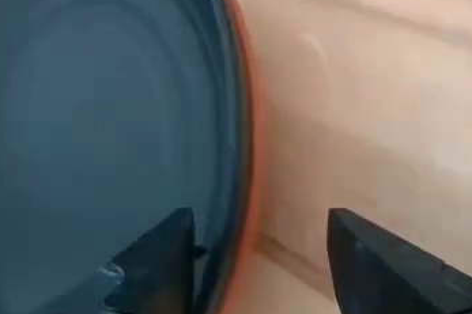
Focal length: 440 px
end effector advance needed to reach the black plate at [71, 132] (mm): 61
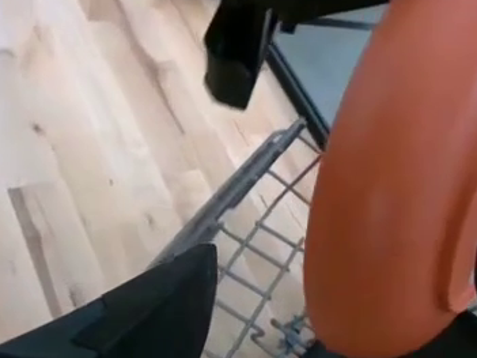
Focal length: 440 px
end effector advance needed to reach the orange plate at [460, 94] (mm): 28
